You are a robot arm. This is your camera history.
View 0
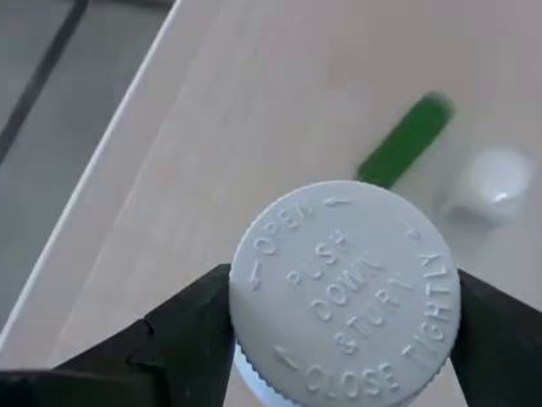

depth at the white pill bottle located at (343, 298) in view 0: 0.09 metres
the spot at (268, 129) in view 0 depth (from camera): 0.34 metres
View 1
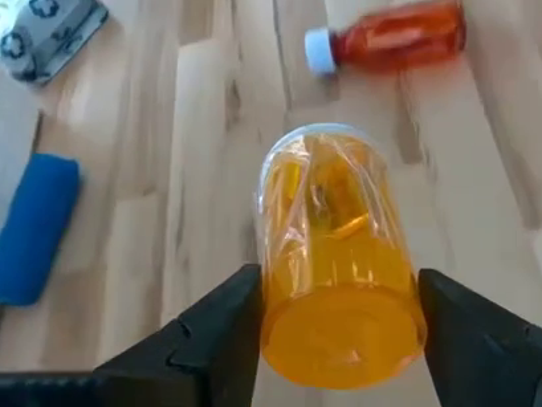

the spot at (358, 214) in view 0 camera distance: 0.10 metres
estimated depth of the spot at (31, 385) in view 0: 0.04 metres
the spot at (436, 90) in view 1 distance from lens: 0.28 metres
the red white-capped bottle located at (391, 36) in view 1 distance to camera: 0.29 metres
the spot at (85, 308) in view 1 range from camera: 0.30 metres
